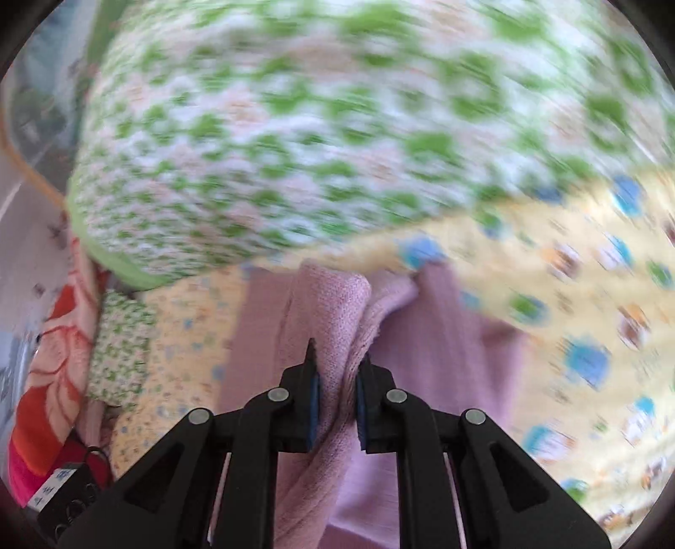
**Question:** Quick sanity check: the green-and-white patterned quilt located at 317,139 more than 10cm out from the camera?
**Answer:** yes

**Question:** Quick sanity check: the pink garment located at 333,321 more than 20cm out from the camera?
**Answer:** no

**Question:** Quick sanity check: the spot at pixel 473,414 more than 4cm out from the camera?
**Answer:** yes

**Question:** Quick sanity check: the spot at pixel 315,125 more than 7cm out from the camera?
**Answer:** yes

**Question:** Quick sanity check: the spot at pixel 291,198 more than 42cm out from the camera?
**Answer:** no

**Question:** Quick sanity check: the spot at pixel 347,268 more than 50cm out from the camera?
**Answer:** no

